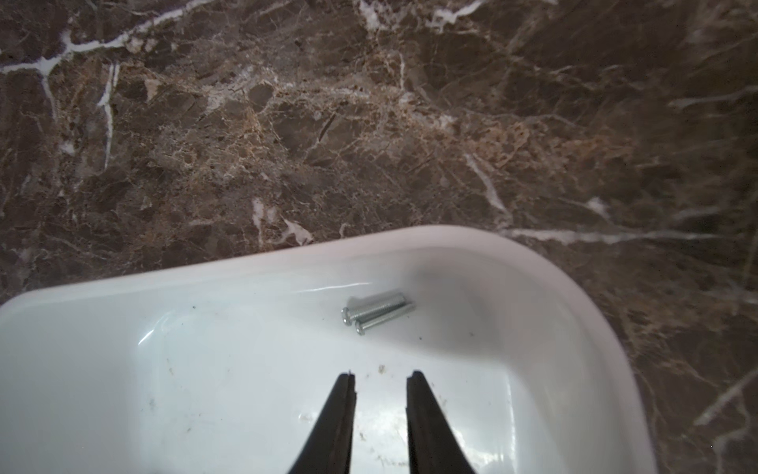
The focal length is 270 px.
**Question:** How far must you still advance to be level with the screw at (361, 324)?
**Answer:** 4.7 centimetres

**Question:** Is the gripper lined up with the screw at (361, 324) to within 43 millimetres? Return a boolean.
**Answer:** True

